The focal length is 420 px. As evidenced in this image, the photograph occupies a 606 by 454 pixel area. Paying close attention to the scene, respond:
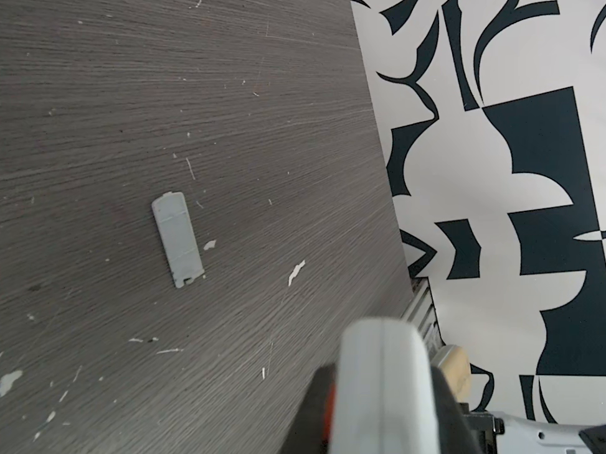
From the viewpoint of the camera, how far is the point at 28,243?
0.25 meters

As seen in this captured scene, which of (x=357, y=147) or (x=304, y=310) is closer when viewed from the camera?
(x=304, y=310)

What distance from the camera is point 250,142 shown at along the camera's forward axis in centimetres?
39.3

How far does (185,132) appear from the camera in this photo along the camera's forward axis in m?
0.34

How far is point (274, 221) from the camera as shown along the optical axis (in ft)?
1.36

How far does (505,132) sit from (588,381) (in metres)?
0.40

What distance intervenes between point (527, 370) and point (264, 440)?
0.51m

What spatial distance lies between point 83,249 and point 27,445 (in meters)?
0.09

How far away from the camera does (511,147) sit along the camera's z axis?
0.60 metres

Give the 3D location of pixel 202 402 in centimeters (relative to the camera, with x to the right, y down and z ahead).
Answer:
(-6.5, 11.1, 33.3)

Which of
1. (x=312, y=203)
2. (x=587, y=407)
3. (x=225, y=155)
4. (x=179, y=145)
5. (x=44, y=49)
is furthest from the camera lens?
(x=587, y=407)

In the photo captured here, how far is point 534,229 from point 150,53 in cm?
57.7

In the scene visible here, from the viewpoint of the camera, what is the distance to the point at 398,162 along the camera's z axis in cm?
70.5

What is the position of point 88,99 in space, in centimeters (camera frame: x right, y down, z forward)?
(-13.0, -7.6, 27.6)

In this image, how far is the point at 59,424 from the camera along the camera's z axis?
0.26m

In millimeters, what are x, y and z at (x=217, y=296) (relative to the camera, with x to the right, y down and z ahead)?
(-62, 46, 351)

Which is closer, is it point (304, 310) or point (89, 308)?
point (89, 308)

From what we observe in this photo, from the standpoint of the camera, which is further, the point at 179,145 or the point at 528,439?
the point at 528,439

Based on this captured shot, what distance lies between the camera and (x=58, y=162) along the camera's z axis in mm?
261

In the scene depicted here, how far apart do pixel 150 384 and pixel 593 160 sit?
1.956ft

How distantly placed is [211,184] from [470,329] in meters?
0.56

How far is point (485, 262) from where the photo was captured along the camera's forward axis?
67.5 cm

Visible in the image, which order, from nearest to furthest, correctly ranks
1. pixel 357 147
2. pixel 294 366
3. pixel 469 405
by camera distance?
pixel 294 366 < pixel 357 147 < pixel 469 405
